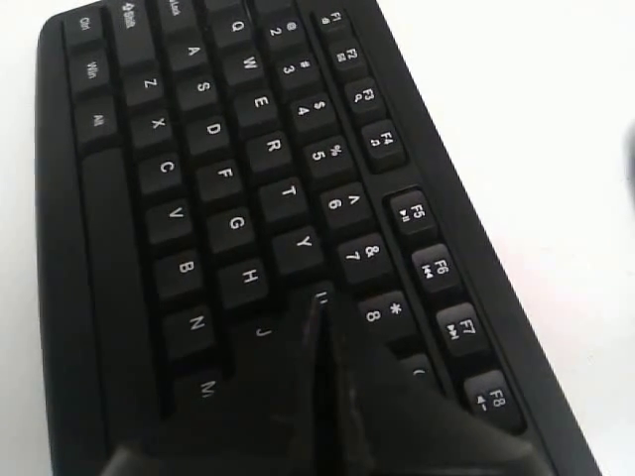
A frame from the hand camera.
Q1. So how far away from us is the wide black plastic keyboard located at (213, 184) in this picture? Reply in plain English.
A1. The estimated depth of the wide black plastic keyboard located at (213, 184) from the camera is 16.5 centimetres.

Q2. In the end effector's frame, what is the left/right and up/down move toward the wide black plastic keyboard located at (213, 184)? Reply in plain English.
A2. To center the wide black plastic keyboard located at (213, 184) on the tool axis, the gripper moves 3.6 centimetres left and 2.7 centimetres up.

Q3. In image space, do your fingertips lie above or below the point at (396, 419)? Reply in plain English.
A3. The fingertips appear above the point at (396, 419) in the photo.

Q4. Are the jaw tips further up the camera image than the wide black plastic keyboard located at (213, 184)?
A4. No.

